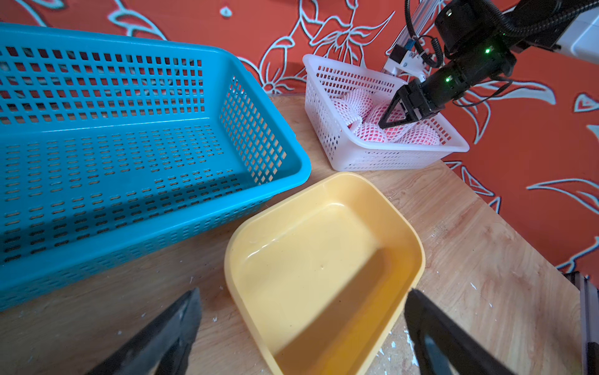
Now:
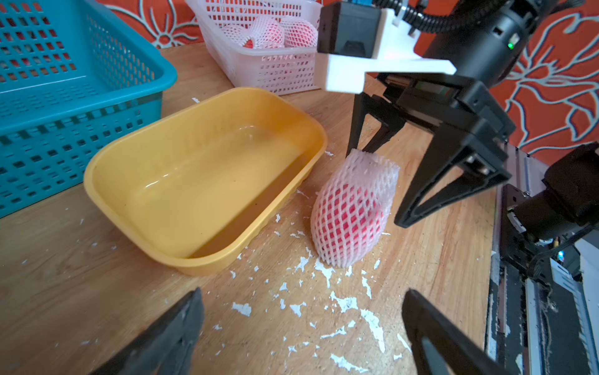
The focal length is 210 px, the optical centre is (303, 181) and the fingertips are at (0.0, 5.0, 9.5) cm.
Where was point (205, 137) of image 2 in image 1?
[303, 212]
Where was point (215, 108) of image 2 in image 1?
[320, 189]
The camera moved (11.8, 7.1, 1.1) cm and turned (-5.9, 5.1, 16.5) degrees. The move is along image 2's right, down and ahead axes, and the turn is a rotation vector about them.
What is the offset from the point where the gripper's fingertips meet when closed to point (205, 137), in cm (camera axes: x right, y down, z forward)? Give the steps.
Same point in image 1: (303, 212)
Lens distortion: small
Corrected for the turn = (303, 212) rotated by (5.9, -5.1, -16.5) degrees = (290, 192)
Shift in x = 290 - 205 = 85 px
Pixels from centre = 290 - 303 = -13 px
Depth = (focal length * move right - pixels from centre * move ahead) / shift = (210 * 11.8 - (-13) * 1.1) / 85 = (2478 - (-14.3)) / 85 = 2492.3 / 85 = 29.3 cm
Right of the camera: about -13.7 cm
Down from the camera: about -5.7 cm
From the fingertips = (right, down, depth) - fingertips = (-13.7, -5.7, 29.3) - (0.0, 5.0, 9.5) = (-13.7, -10.7, 19.8) cm
Would closing now pinch that exact spot? no
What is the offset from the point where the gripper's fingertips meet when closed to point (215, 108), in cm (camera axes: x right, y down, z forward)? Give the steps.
Same point in image 1: (320, 189)
Lens distortion: small
Corrected for the turn = (320, 189) rotated by (5.9, -5.1, -16.5) degrees = (300, 165)
Shift in x = 300 - 215 = 85 px
Pixels from centre = 300 - 303 = -3 px
Depth = (focal length * move right - pixels from centre * move ahead) / shift = (210 * 11.8 - (-3) * 1.1) / 85 = (2478 - (-3.3)) / 85 = 2481.3 / 85 = 29.2 cm
Right of the camera: about -12.2 cm
Down from the camera: about -9.5 cm
From the fingertips = (right, down, depth) - fingertips = (-12.2, -9.5, 29.2) - (0.0, 5.0, 9.5) = (-12.2, -14.5, 19.7) cm
Would closing now pinch that exact spot? no
